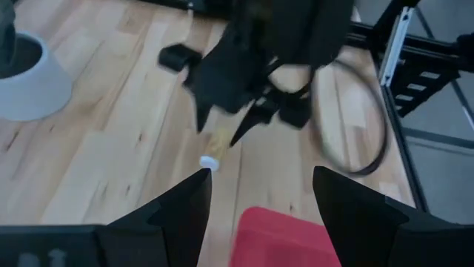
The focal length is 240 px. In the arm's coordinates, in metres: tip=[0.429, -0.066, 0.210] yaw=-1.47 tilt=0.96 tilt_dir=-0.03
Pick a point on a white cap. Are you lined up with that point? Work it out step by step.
White cap: at (208, 159)
Spot straight below the gripper: (215, 252)
Error right in the image ~ -0.017 m
Error up in the image ~ 0.120 m
Image right, in the arm's axes = (cos(yaw), sin(yaw)) = (cos(-1.47), sin(-1.47)) = (0.101, -0.995)
Image up, in the arm's axes = (-sin(yaw), cos(yaw)) = (0.995, 0.101)
Move = error right * image right + error up * image up = -0.017 * (0.101, -0.995) + 0.120 * (0.995, 0.101) = (0.118, 0.029) m
Goal = tip + move = (0.429, -0.066) + (0.118, 0.029) = (0.547, -0.037) m
Distance to move = sqrt(0.118**2 + 0.029**2) = 0.122 m
Lined up (within 0.02 m)? 0.122 >= 0.02, so no
